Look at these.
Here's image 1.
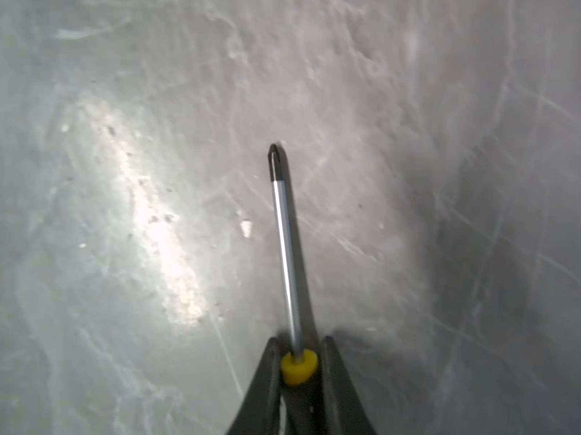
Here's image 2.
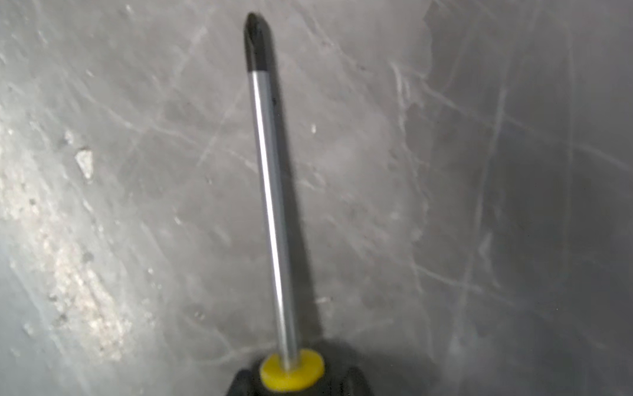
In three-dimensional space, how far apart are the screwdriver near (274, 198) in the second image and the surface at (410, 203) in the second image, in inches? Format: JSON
{"answer_in": 1.3}
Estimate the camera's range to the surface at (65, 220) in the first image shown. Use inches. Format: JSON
{"answer_in": 3.5}
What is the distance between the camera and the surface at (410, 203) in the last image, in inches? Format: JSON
{"answer_in": 4.0}
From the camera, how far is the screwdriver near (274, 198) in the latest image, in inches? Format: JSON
{"answer_in": 3.6}
